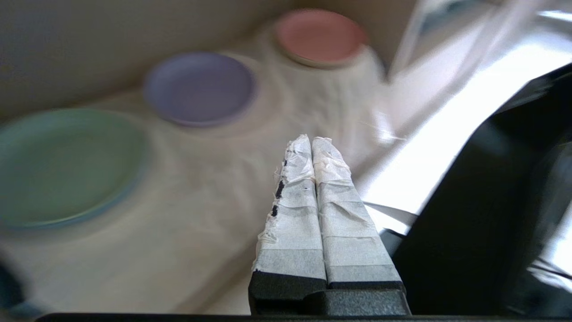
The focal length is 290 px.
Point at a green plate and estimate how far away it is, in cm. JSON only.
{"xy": [74, 150], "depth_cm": 40.3}
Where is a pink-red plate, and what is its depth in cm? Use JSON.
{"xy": [320, 36], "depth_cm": 65.9}
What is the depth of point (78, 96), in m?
0.53
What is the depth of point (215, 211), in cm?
42.1
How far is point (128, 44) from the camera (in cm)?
54.3
